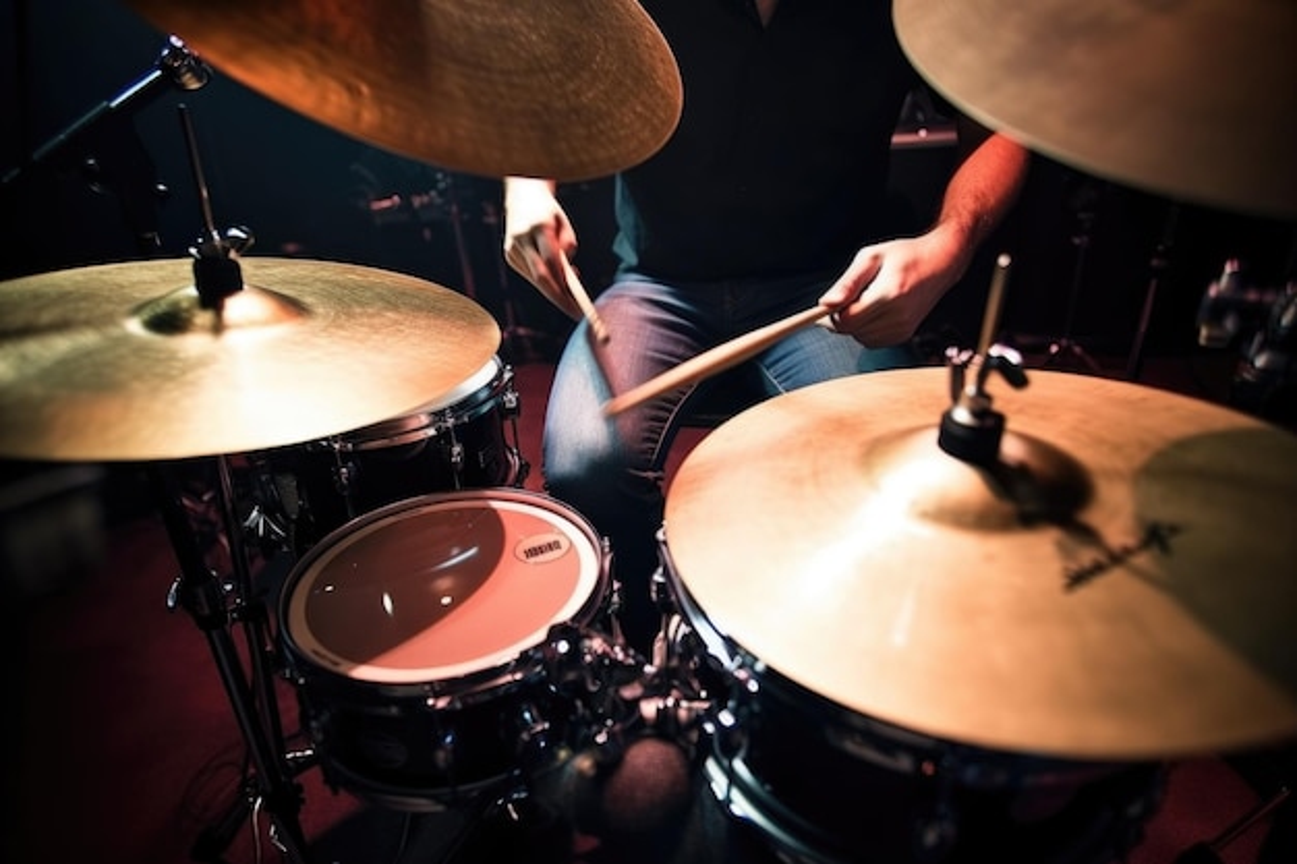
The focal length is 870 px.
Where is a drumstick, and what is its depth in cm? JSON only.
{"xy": [715, 359], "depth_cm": 84.0}
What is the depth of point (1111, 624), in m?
0.63
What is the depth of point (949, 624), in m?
0.64
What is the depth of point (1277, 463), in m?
0.75
